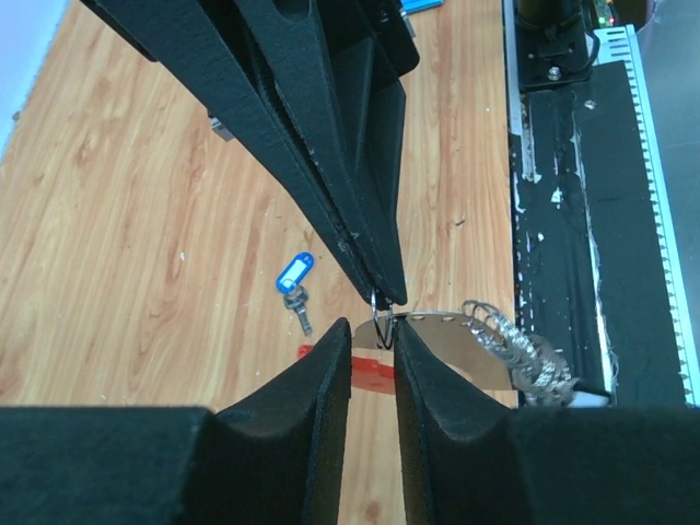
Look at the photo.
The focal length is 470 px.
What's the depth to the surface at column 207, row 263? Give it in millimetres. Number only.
520
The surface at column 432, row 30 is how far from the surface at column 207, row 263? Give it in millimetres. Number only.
378
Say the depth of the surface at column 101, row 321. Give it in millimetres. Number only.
532
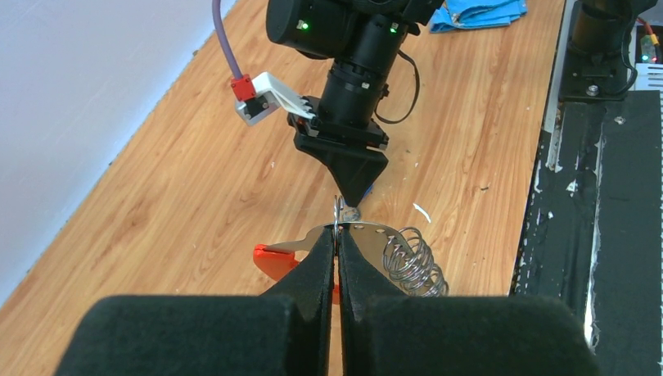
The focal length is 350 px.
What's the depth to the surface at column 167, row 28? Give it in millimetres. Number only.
758
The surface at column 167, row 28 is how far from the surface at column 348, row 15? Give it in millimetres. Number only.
625
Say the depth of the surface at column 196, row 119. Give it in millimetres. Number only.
673
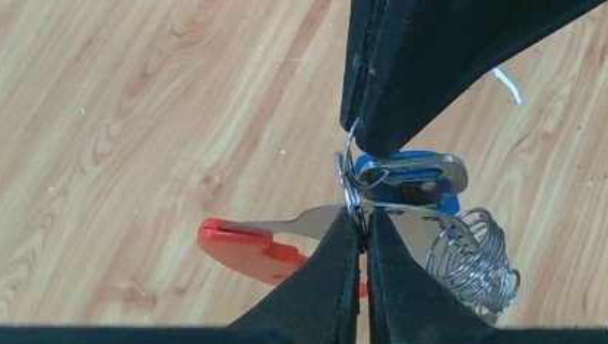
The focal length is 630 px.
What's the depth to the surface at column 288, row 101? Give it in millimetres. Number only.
459
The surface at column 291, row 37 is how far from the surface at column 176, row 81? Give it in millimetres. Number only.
96
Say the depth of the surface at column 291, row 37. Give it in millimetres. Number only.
476
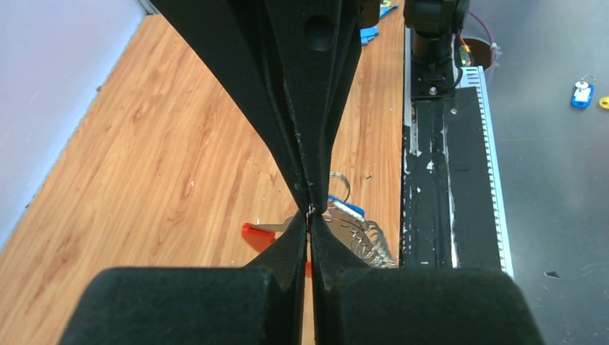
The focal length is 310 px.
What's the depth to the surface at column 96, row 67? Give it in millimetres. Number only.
762
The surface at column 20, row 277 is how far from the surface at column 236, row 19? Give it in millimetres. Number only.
695
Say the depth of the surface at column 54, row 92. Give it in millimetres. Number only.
674
